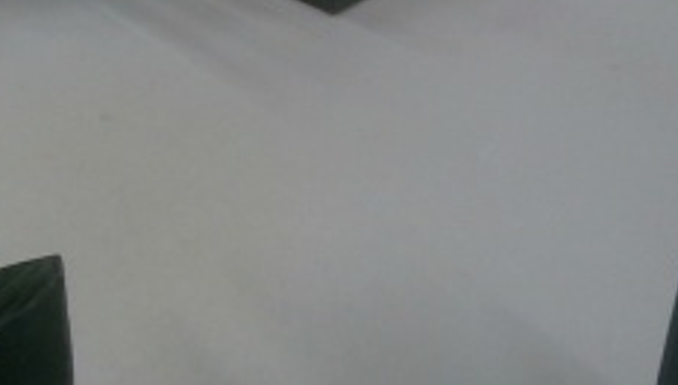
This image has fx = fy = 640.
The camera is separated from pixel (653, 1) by 30 cm.
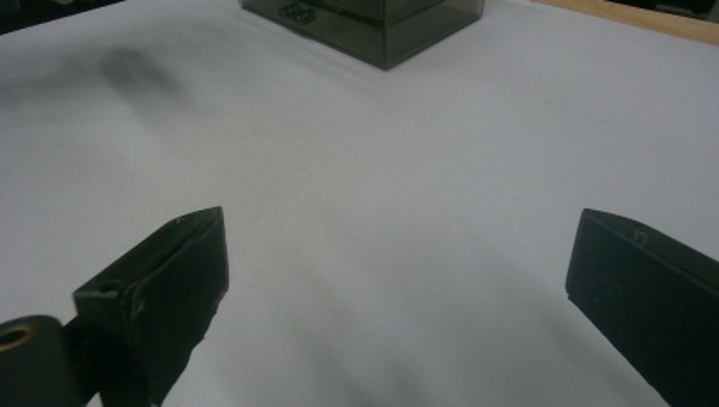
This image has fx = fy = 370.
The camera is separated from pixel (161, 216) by 21 cm.
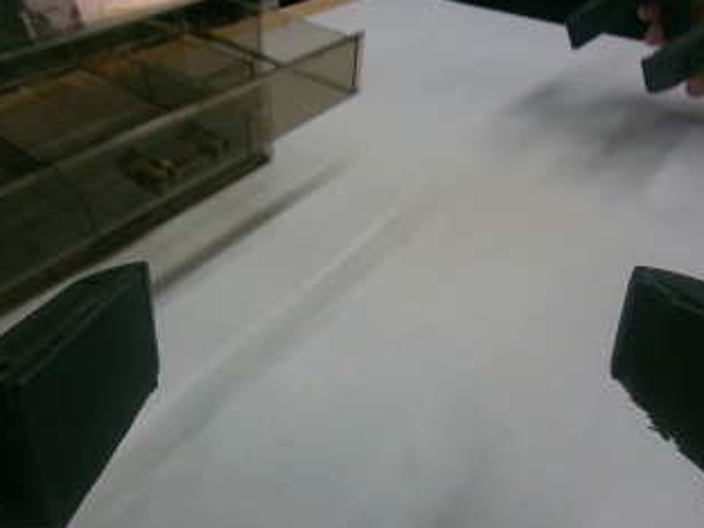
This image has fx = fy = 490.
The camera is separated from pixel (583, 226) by 29 cm.
